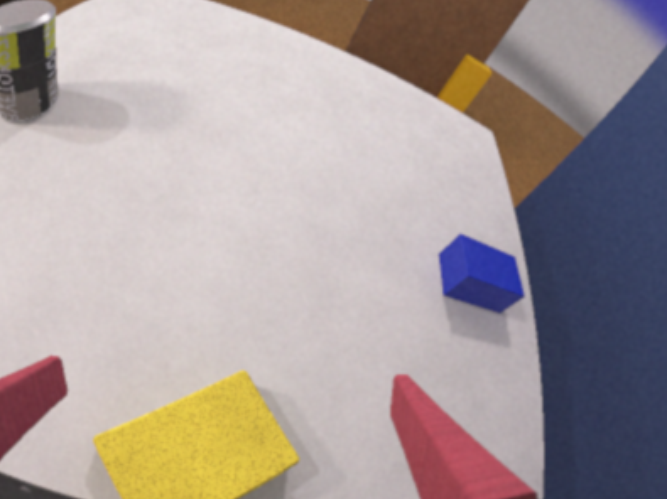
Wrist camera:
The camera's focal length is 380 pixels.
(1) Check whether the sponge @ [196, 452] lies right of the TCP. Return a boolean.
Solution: false
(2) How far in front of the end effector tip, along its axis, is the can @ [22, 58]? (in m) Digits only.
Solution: 0.162
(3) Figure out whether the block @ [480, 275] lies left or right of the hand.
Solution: right
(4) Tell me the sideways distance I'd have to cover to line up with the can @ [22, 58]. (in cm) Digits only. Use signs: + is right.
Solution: -22.7
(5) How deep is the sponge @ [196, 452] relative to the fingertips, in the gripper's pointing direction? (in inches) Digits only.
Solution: 3.0
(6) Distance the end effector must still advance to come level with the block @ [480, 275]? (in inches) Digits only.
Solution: 9.2
